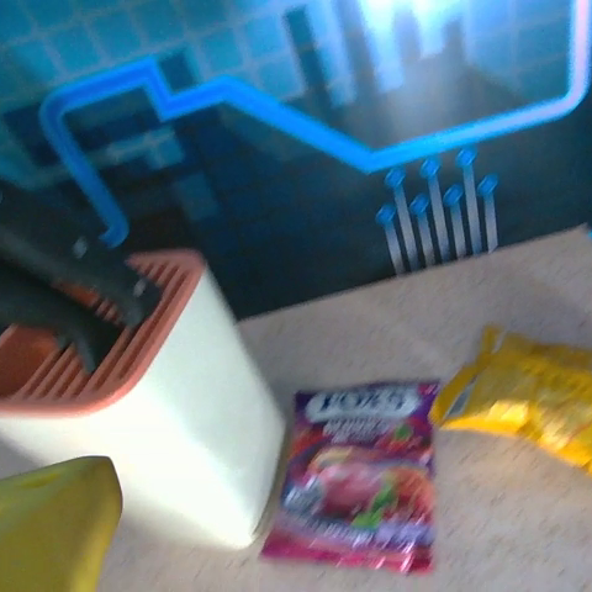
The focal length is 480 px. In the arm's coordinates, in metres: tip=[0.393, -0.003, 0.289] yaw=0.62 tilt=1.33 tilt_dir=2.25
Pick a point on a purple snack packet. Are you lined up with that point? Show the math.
Purple snack packet: at (354, 475)
Spot straight below the gripper: below the picture
Offset right in the picture ≈ -0.063 m
Offset up in the picture ≈ 0.147 m
Picture right, in the arm's axes = (cos(yaw), sin(yaw)) = (cos(0.62), sin(0.62)) = (0.814, 0.581)
Picture up, in the arm's axes = (-sin(yaw), cos(yaw)) = (-0.581, 0.814)
Move = offset right × picture right + offset up × picture up = -0.063 × (0.814, 0.581) + 0.147 × (-0.581, 0.814) = (-0.137, 0.083) m
Target = tip + move = (0.393, -0.003) + (-0.137, 0.083) = (0.256, 0.080) m
Distance to move = √((-0.137)² + 0.083²) = 0.160 m
Lined up (within 0.02 m)? 0.160 ≥ 0.02, so no
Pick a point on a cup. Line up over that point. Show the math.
Cup: at (125, 395)
Spot straight below the gripper: below the picture
Offset right in the picture ≈ -0.142 m
Offset up in the picture ≈ 0.109 m
Picture right, in the arm's axes = (cos(yaw), sin(yaw)) = (cos(0.62), sin(0.62)) = (0.814, 0.581)
Picture up, in the arm's axes = (-sin(yaw), cos(yaw)) = (-0.581, 0.814)
Move = offset right × picture right + offset up × picture up = -0.142 × (0.814, 0.581) + 0.109 × (-0.581, 0.814) = (-0.179, 0.006) m
Target = tip + move = (0.393, -0.003) + (-0.179, 0.006) = (0.214, 0.003) m
Distance to move = √((-0.179)² + 0.006²) = 0.179 m
Lined up before the move (within 0.02 m)? 0.179 ≥ 0.02, so no
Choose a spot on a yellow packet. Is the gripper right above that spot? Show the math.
Yellow packet: at (538, 395)
Spot straight below the gripper: below the picture
Offset right in the picture ≈ 0.082 m
Offset up in the picture ≈ 0.177 m
Picture right, in the arm's axes = (cos(yaw), sin(yaw)) = (cos(0.62), sin(0.62)) = (0.814, 0.581)
Picture up, in the arm's axes = (-sin(yaw), cos(yaw)) = (-0.581, 0.814)
Move = offset right × picture right + offset up × picture up = 0.082 × (0.814, 0.581) + 0.177 × (-0.581, 0.814) = (-0.036, 0.192) m
Target = tip + move = (0.393, -0.003) + (-0.036, 0.192) = (0.357, 0.189) m
Distance to move = √((-0.036)² + 0.192²) = 0.195 m
Lined up (within 0.02 m)? 0.195 ≥ 0.02, so no
